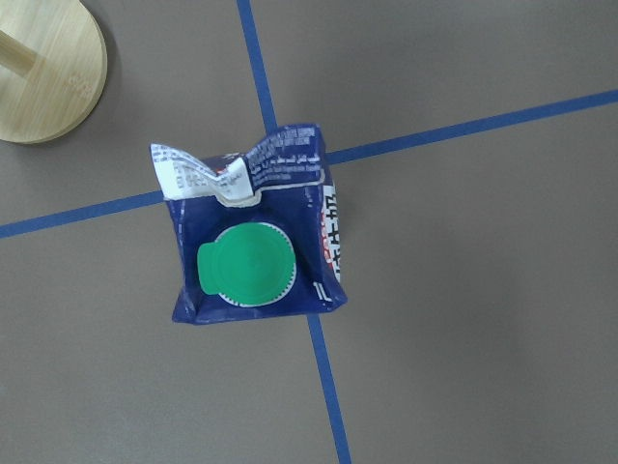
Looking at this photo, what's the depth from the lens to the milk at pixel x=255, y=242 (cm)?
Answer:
It's 16.9 centimetres away.
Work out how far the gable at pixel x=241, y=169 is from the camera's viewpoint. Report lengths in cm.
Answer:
It's 16.2 centimetres away.
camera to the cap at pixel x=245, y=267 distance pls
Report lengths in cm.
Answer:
Estimated at 16.8 centimetres.
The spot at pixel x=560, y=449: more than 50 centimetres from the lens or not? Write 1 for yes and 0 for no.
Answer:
0
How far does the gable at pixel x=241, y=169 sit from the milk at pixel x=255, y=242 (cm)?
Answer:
It's about 2.7 centimetres.
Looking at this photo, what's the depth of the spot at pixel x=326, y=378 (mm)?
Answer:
Approximately 367 millimetres.
